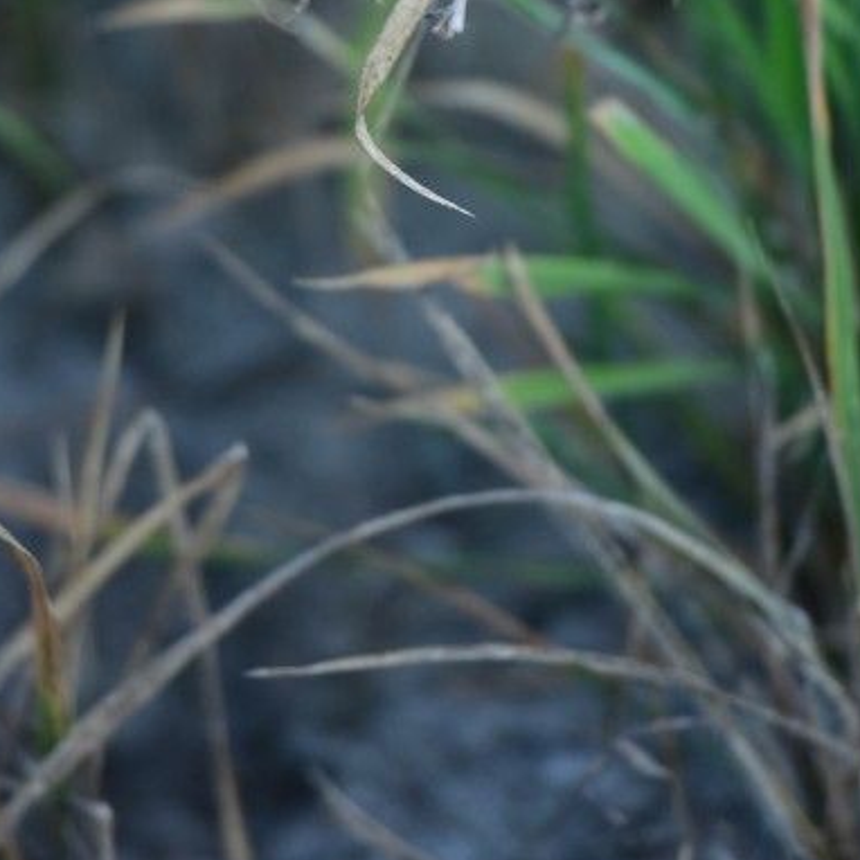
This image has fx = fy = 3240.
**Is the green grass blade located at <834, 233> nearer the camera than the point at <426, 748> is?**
yes

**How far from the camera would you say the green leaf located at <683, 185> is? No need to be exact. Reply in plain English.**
Looking through the camera, the green leaf located at <683, 185> is about 95 centimetres away.

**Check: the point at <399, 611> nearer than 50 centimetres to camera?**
no

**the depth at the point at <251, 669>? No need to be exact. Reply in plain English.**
The point at <251, 669> is at a depth of 104 centimetres.

